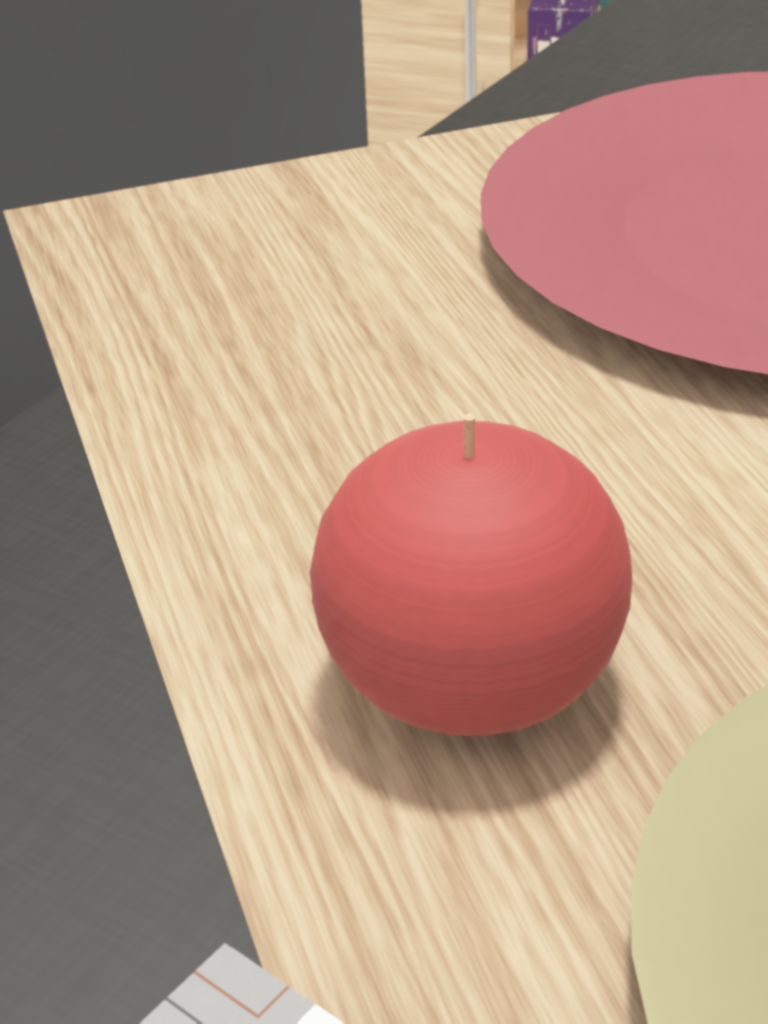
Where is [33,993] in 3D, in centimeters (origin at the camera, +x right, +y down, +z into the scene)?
(-7.2, 9.9, 32.0)

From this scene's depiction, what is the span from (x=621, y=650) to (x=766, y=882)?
0.087 metres

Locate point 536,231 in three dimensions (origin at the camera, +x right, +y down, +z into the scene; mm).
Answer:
(55, -101, 559)

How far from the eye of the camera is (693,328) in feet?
1.646

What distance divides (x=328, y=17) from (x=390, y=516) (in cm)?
70.0

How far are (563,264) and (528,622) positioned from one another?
23.6 centimetres

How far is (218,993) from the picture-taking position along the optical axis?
0.298m

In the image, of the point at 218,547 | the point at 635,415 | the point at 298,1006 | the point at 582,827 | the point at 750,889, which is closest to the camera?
the point at 298,1006

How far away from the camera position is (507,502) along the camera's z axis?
337 mm

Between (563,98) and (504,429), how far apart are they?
14.77 inches

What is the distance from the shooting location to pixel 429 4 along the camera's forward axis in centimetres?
147.8

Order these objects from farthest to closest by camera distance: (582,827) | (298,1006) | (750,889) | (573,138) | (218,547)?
(573,138) > (218,547) > (582,827) > (750,889) > (298,1006)

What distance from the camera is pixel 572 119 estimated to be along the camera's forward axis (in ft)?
2.080

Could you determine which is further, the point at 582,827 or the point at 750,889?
the point at 582,827

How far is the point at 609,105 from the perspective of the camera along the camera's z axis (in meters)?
0.644

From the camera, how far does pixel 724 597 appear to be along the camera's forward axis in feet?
1.352

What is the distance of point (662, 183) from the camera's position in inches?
23.93

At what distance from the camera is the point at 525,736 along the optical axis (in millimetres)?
374

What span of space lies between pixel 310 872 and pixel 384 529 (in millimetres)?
77

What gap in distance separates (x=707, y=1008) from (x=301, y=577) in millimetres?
173

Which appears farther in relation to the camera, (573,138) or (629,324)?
(573,138)

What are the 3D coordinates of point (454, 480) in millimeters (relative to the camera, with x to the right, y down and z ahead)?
(15, -7, 341)

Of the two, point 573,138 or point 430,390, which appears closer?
point 430,390
